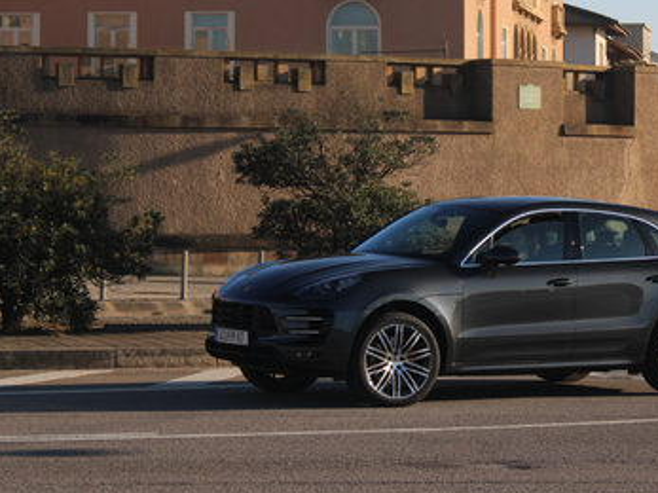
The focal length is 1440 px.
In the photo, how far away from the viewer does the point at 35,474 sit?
26.5 feet

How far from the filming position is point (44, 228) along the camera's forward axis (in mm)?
15023

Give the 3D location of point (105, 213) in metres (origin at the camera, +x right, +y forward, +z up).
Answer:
(-2.36, 15.40, 0.35)

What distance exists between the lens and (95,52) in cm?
2728

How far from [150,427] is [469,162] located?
20.2m

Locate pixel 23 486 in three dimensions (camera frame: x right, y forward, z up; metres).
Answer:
(-1.61, 7.74, -1.27)

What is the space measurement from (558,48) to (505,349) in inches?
1758

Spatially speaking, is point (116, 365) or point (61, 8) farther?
point (61, 8)

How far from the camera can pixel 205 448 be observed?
354 inches

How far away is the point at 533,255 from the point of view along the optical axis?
11.4 meters

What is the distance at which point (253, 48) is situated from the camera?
135 ft

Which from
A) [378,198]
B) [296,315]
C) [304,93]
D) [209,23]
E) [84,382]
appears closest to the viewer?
[296,315]

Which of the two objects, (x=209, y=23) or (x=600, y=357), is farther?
(x=209, y=23)

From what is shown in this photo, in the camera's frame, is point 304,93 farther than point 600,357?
Yes

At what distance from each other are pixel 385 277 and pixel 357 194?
235 inches

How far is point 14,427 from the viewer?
9.85 metres

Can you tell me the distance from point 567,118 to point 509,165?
194 cm

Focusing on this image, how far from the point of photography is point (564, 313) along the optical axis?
11.3 meters

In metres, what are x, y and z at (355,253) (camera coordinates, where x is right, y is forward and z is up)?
(0.21, 11.62, -0.05)

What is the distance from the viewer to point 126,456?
867 centimetres

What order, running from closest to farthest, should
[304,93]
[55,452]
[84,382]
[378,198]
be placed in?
[55,452] → [84,382] → [378,198] → [304,93]

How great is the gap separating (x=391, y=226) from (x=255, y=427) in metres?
2.77

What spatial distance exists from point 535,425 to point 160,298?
11147 millimetres
